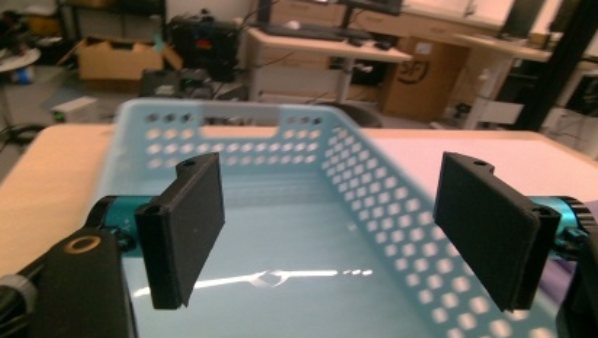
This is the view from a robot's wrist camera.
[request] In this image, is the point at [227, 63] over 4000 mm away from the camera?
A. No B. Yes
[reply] A
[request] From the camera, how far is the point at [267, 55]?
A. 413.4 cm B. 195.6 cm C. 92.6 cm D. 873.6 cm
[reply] B
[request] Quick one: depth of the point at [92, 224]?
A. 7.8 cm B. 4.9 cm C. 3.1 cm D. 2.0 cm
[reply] A
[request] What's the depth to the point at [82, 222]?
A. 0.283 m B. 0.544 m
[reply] A
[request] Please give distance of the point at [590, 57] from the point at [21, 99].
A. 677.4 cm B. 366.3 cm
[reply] B
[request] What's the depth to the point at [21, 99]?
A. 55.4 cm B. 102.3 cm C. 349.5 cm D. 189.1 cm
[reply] D
